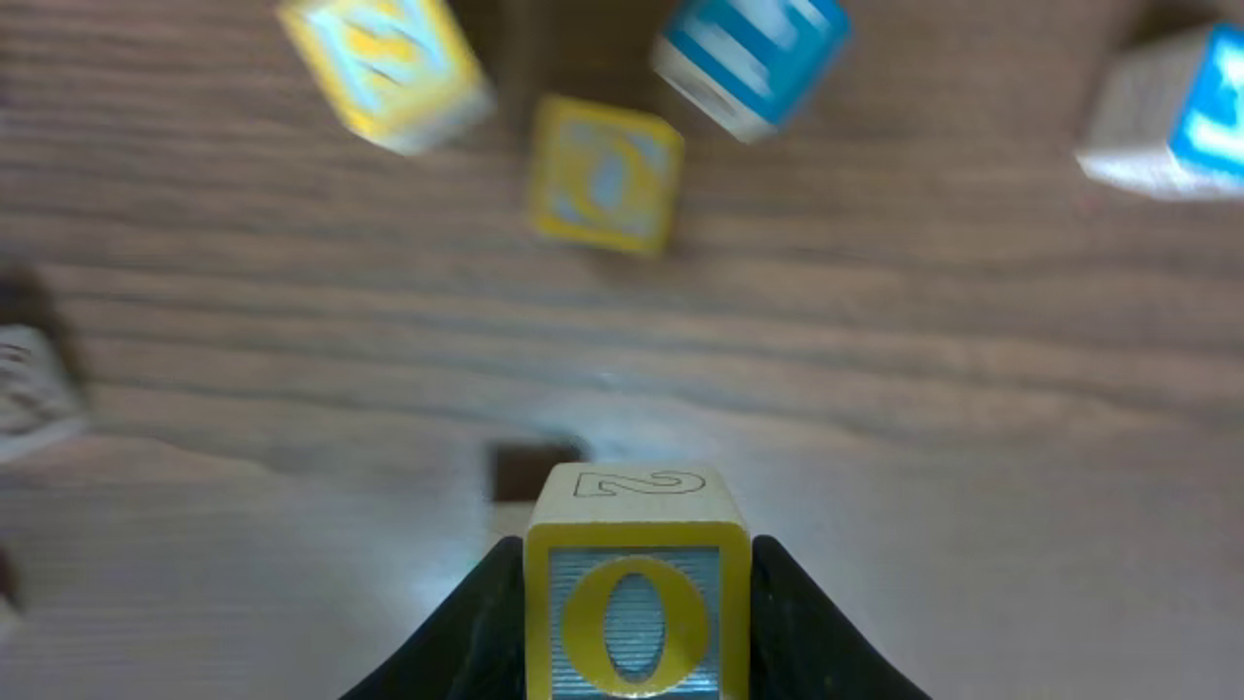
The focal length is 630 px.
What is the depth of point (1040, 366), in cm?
19.5
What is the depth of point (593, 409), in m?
0.188
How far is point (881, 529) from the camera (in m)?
0.203
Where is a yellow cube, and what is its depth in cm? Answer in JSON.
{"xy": [607, 146], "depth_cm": 14.3}
